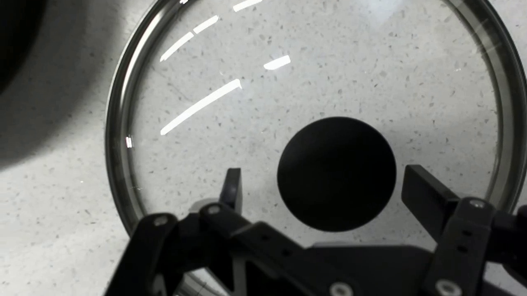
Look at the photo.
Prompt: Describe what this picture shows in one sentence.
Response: A black gripper is positioned over a clear glass lid with a metal rim and a round black knob, resting on a pale speckled surface.

Prompt: In this picture, how far from the camera is the round knob near (336,175)? Measure in inches. Leave out the unit.
Response: 6.0

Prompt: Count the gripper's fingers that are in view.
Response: Two fingers.

Prompt: Tell me if the round knob near (336,175) would slide into a 1 inch opening without touching the sides. (Y/N)
Response: N

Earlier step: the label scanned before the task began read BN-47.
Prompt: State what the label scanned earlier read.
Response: The label scanned earlier read BN-47.

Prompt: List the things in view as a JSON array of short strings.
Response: ["glass lid with metal rim", "round black knob", "black gripper", "speckled surface", "dark object in the top-left corner"]

